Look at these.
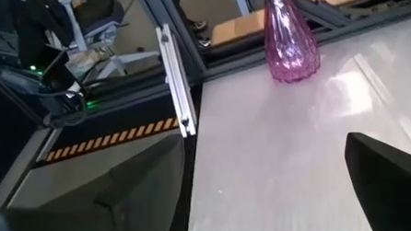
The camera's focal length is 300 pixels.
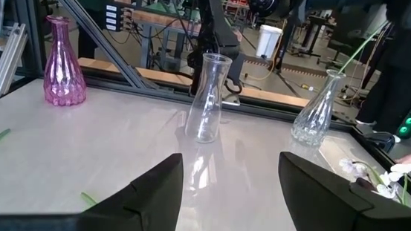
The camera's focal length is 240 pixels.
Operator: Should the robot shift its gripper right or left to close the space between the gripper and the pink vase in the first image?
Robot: right
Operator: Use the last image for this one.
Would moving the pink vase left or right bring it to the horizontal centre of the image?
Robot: right
